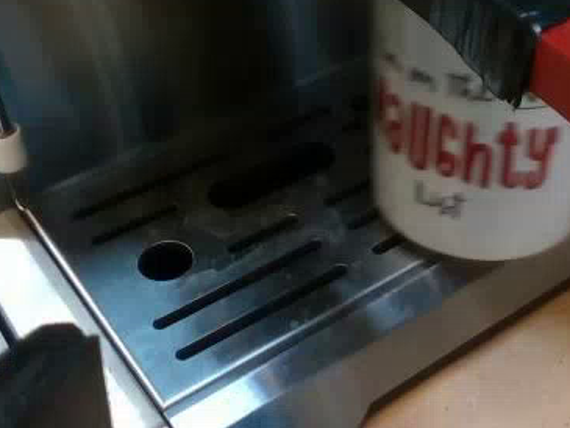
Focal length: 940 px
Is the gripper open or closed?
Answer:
The gripper is open.
How much farther into the scene does point <353, 2> lie than point <403, 247>? Reply in plain English.
Answer:
56 mm.
Point <567, 222> is how far from the camera? Reply in plain English.
Answer:
Approximately 329 mm.
When you look at this photo, can you tell me which of the two, point <28, 130> or point <327, 60>, is positioned farther away from the camera that took it? Reply in plain English.
Answer:
Point <327, 60> is further.
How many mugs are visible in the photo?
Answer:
There is one mug.
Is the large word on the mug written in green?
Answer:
No, it is red.
How far is point <353, 2> away from the espresso machine near <133, 14>? Reply in plain English.
Answer:
~101 mm
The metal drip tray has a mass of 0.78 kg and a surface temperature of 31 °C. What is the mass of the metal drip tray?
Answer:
0.78 kg
